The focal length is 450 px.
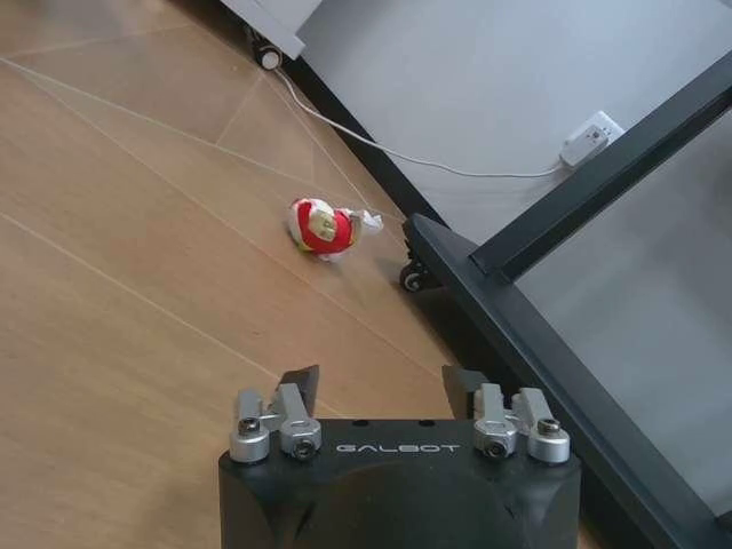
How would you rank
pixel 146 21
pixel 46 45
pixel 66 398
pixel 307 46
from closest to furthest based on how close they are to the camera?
1. pixel 66 398
2. pixel 46 45
3. pixel 146 21
4. pixel 307 46

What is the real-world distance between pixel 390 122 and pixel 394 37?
208 millimetres

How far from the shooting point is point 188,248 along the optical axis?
0.304 meters

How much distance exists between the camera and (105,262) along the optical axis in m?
0.238

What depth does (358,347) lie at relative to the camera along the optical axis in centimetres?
39.5

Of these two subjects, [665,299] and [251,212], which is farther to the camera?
[665,299]

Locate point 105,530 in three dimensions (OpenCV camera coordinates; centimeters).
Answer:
(-8.7, 8.7, 15.2)

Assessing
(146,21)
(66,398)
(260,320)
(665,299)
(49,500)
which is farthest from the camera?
(665,299)

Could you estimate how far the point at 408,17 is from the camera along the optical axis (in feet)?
3.422

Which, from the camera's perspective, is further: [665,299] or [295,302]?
[665,299]

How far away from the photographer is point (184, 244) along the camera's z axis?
0.304 metres

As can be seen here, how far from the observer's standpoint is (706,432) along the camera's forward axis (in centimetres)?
77.2

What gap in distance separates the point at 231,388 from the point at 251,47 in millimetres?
940

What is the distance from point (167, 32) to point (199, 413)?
0.603 metres

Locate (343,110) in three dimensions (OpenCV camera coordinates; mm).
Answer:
(-39, -420, 1109)

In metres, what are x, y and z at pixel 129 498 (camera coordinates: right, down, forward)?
(-0.086, 0.082, 0.165)

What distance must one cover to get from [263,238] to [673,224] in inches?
30.37

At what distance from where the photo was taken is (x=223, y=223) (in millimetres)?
366

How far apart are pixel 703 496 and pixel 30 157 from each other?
1043 mm

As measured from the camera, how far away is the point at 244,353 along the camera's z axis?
0.272 meters

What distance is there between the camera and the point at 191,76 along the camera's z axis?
568 mm

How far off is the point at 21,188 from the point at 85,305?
3.05 inches

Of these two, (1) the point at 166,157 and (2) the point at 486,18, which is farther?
(2) the point at 486,18
